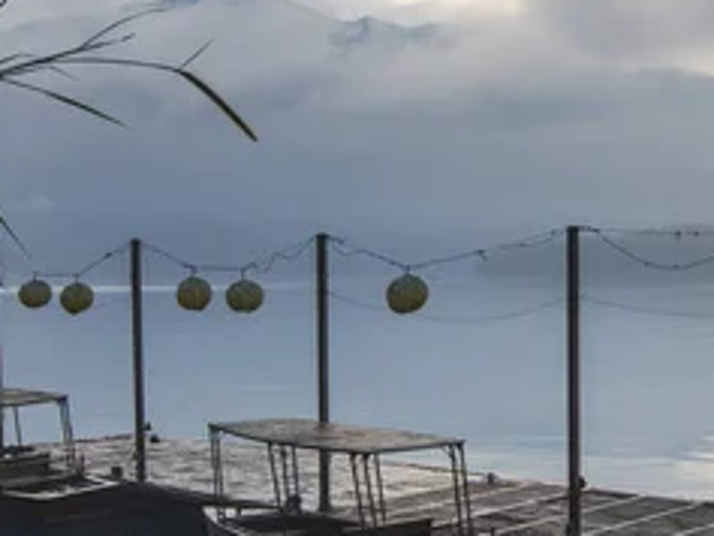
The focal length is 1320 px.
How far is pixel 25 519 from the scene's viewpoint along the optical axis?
29.9 meters

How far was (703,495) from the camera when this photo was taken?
37389mm

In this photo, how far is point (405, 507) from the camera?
26891mm

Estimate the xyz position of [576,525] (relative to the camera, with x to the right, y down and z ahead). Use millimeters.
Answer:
(3749, 4411, 22083)

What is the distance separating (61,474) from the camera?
31.7m

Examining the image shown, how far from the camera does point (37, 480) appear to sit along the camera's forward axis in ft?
103

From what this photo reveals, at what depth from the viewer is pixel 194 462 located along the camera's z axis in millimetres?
34219

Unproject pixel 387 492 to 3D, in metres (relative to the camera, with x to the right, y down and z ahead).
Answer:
(0.66, 4.95, 28.91)

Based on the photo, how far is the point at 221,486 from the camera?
28628mm

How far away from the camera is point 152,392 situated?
77374 mm

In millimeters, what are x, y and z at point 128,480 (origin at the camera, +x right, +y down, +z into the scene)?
(-5222, 4913, 30939)

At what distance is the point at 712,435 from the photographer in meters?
51.7
